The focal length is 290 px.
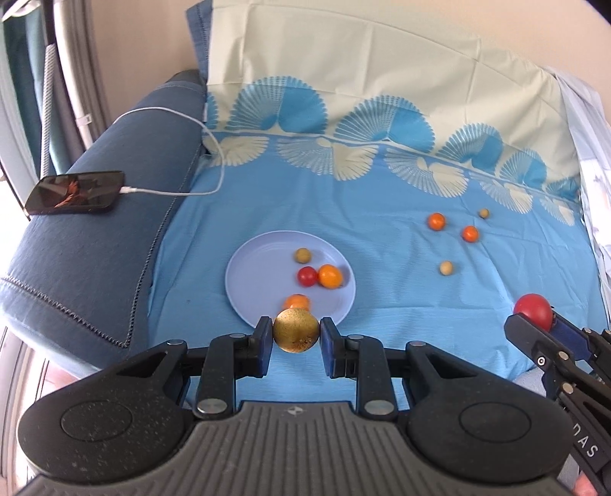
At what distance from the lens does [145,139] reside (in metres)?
0.433

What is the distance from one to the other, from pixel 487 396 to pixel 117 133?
59.2 centimetres

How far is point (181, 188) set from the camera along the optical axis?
0.525 metres

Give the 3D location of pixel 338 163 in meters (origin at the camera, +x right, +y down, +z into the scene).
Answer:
(0.100, -0.224, 0.666)

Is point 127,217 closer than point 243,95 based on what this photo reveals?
Yes

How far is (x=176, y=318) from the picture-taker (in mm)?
385

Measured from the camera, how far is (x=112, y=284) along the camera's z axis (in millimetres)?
301

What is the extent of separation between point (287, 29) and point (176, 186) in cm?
46.2

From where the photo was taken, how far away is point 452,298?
0.457 meters

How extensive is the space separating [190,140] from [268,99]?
0.755ft

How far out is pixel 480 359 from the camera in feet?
1.248

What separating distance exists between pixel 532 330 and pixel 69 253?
43.6cm

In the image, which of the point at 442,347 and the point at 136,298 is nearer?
the point at 136,298

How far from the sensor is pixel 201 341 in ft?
1.217

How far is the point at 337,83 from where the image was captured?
0.622 metres

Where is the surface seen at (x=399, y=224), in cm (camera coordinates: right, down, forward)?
(21.3, -6.4, 56.6)

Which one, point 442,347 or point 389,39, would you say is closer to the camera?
point 442,347

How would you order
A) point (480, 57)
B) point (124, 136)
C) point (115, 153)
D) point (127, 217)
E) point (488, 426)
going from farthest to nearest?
point (480, 57) > point (124, 136) > point (115, 153) > point (127, 217) > point (488, 426)

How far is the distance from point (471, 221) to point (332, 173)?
363 mm

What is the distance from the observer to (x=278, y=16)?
50.3 cm

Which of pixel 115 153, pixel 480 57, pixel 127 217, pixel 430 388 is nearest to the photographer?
pixel 430 388

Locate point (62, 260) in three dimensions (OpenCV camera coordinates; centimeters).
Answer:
(-27.8, 0.7, 25.0)

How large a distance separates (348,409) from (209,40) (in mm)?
803
